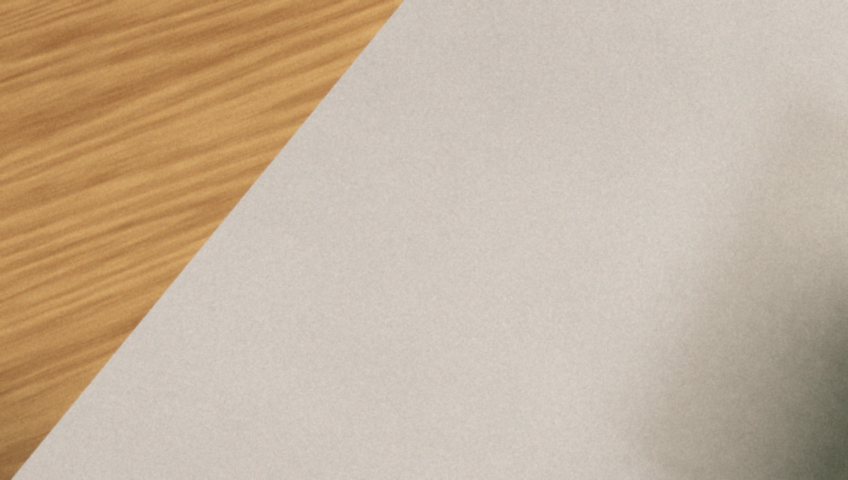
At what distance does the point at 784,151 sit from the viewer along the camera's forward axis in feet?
1.637

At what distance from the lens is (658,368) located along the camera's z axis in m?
0.473

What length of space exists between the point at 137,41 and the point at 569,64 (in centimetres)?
65.6

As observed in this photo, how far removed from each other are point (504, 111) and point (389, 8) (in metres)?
0.687

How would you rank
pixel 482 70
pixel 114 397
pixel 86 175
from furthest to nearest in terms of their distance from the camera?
pixel 86 175, pixel 482 70, pixel 114 397

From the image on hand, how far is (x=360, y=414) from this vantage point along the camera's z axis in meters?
0.457

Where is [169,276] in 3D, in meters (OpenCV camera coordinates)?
(-0.088, 0.013, 1.094)

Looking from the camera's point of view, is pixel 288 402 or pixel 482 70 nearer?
pixel 288 402

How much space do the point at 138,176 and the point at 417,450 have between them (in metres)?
0.664

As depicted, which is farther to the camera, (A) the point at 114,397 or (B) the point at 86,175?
(B) the point at 86,175

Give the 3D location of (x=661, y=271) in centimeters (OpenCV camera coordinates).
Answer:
(3.6, 0.5, 48.2)

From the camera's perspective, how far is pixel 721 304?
0.482 meters

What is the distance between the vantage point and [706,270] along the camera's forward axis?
1.588ft

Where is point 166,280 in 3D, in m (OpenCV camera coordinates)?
(-0.089, 0.014, 1.093)

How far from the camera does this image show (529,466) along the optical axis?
459 mm

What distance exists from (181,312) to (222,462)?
0.080 feet

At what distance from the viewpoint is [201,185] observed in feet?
3.659

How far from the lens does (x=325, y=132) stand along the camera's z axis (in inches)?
18.91

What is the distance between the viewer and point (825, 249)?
1.612ft

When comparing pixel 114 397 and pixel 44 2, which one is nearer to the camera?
pixel 114 397

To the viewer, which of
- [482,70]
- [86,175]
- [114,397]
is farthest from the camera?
[86,175]

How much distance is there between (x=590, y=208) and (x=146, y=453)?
0.272ft

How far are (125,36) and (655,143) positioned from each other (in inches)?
26.14
